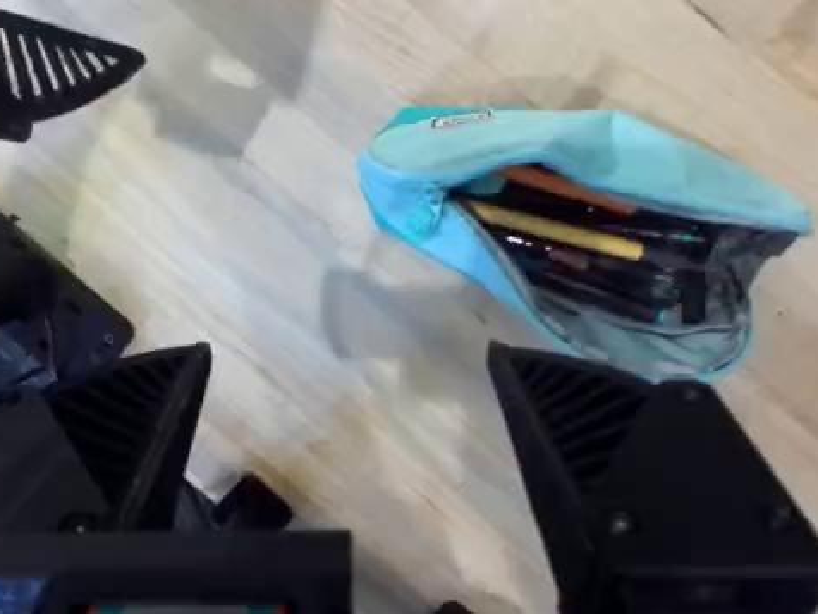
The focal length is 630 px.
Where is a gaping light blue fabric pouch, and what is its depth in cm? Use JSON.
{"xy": [439, 152], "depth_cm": 32.0}
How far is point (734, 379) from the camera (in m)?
0.385
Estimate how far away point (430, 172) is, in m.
0.307
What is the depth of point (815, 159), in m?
0.351
